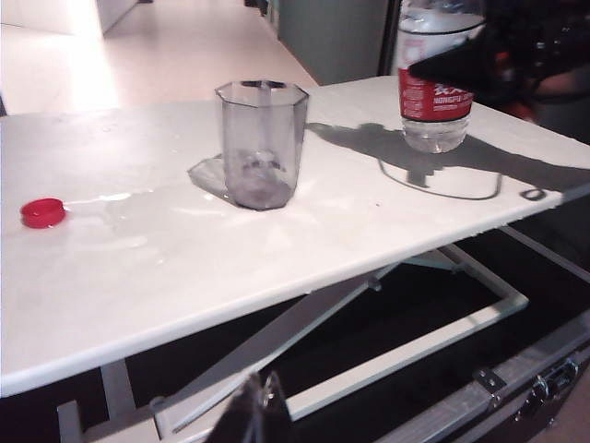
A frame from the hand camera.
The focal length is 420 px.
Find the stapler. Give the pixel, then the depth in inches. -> I'd need a view that shows the stapler, and this one doesn't.
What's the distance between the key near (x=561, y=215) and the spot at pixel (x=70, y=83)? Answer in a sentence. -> I don't see the key anywhere in the frame.
